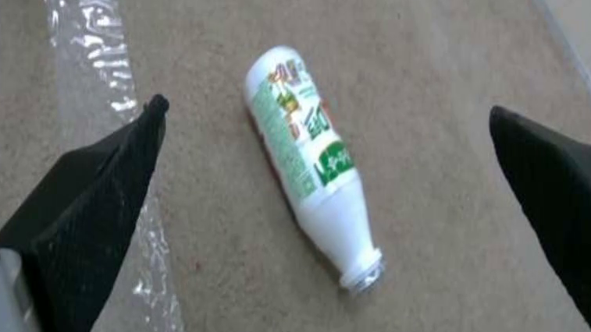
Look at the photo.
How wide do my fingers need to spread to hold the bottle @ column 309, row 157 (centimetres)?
Close to 5.2 centimetres.
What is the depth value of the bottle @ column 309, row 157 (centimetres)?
Somewhere near 26.8 centimetres.
